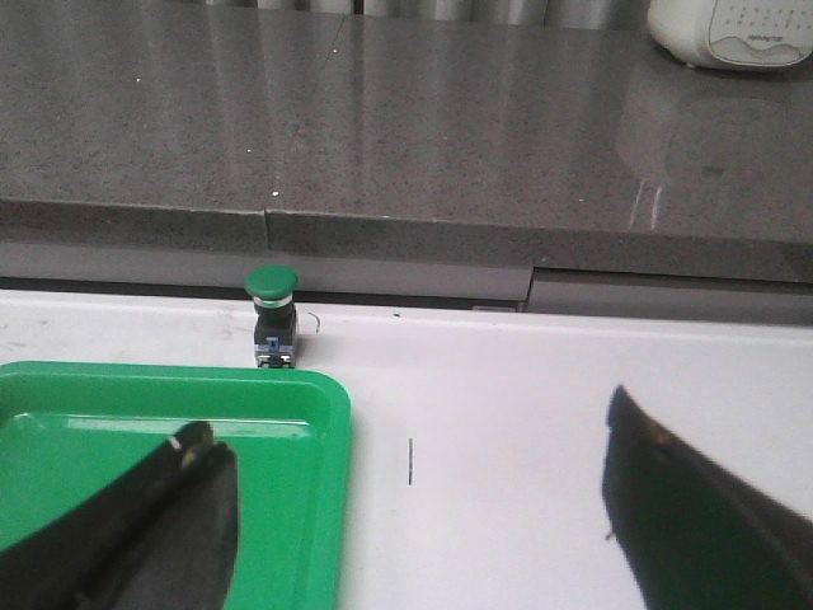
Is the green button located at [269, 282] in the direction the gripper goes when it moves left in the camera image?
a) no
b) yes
b
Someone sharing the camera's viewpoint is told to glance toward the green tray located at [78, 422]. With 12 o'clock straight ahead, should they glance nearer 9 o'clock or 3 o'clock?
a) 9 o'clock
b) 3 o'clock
a
